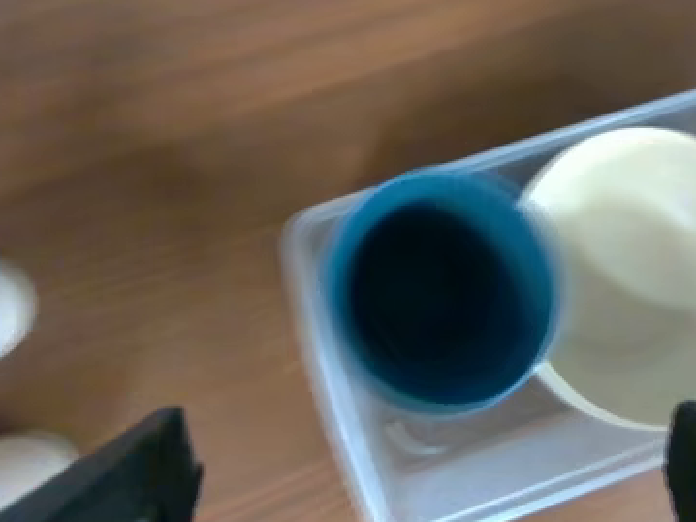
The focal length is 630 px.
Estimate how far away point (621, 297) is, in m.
0.415
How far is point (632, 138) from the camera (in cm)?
37.1
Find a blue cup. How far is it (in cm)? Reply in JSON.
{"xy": [456, 359], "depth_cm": 28.4}
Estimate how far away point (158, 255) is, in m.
0.423
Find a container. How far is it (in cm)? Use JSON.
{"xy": [446, 476], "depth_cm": 41.6}
